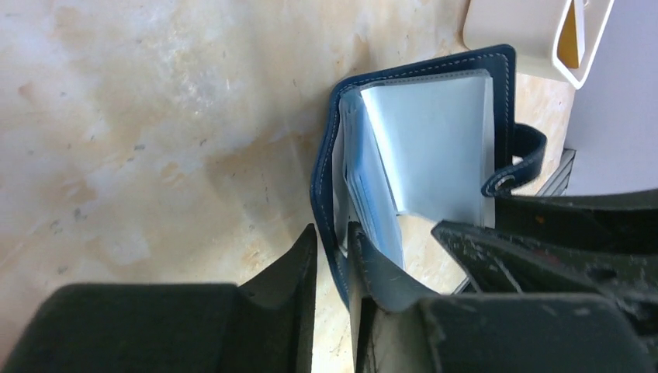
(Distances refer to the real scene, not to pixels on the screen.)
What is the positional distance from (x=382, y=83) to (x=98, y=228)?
0.429ft

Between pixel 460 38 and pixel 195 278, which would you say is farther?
pixel 460 38

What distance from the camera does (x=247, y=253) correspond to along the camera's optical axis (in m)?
0.161

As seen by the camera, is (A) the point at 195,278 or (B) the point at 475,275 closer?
(A) the point at 195,278

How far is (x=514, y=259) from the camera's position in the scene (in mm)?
154

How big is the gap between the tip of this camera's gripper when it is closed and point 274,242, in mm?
38

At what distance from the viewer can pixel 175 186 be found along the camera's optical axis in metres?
0.127

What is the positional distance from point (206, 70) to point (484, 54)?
0.114m

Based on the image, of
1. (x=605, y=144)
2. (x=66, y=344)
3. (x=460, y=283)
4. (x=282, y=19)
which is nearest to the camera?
(x=66, y=344)

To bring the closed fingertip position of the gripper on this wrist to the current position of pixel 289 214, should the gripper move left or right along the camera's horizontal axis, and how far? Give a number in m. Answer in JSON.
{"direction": "left", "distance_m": 0.023}

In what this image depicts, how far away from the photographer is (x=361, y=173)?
0.143 meters

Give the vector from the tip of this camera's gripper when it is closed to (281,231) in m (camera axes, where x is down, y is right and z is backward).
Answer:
(0.003, -0.027, -0.021)

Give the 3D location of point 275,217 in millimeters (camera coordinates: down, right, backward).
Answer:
(15, -29, -166)

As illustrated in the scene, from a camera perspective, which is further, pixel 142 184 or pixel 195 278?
pixel 195 278

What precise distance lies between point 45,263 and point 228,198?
0.208 feet

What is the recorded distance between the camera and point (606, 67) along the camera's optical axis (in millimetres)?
481

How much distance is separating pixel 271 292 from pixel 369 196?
82mm

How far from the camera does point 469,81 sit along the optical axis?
0.141 metres

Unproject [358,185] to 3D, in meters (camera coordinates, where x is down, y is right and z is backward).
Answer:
(-0.001, 0.010, -0.143)

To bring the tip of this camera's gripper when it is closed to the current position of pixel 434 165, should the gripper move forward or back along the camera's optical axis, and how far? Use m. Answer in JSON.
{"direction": "forward", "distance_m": 0.019}

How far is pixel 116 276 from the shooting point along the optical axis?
12.2cm

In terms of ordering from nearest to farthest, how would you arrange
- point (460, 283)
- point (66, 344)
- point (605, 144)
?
point (66, 344)
point (460, 283)
point (605, 144)

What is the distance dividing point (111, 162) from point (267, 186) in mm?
64

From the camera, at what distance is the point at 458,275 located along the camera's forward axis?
1.201 ft

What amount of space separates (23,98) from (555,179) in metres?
0.643

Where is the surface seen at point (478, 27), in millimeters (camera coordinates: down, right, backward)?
(-103, 93, -215)

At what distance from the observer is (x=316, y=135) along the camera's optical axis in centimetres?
16.8
